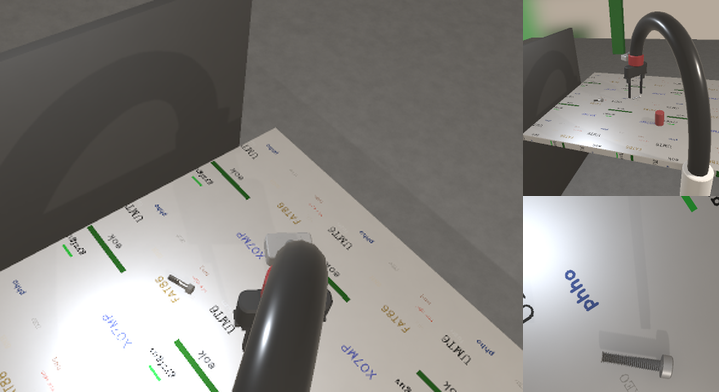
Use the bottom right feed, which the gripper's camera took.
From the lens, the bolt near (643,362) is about 19.1 centimeters away.
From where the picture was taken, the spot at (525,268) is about 20.3 centimeters away.
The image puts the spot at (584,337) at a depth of 20.1 centimeters.
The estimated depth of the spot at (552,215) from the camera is 20.4 centimeters.
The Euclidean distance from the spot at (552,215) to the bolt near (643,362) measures 11.9 centimeters.
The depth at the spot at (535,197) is 20.4 centimeters.
